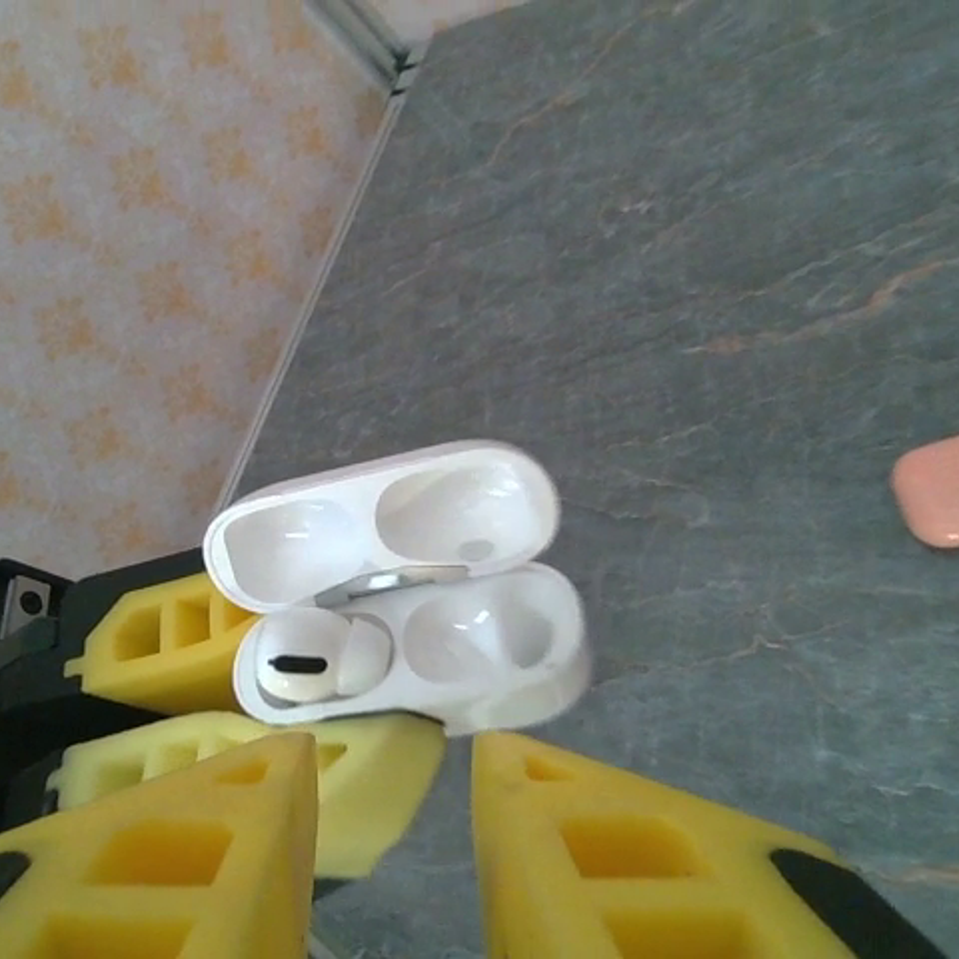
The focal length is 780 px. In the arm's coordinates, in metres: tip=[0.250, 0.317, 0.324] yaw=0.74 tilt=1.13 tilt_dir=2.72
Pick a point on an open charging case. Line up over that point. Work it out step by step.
Open charging case: at (404, 600)
Where the gripper would land: (908, 868)
Gap right in the image ~ -0.016 m
Gap up in the image ~ 0.030 m
Image right, in the arm's axes = (cos(yaw), sin(yaw)) = (cos(0.74), sin(0.74)) = (0.738, 0.674)
Image up, in the arm's axes = (-sin(yaw), cos(yaw)) = (-0.674, 0.738)
Move = gap right * image right + gap up * image up = -0.016 * (0.738, 0.674) + 0.030 * (-0.674, 0.738) = (-0.032, 0.011) m
New position = tip + move = (0.250, 0.317) + (-0.032, 0.011) = (0.218, 0.328) m
Distance to move = sqrt((-0.032)**2 + 0.011**2) = 0.034 m
Lined up to begin with (within 0.02 m)? 0.034 >= 0.02, so no
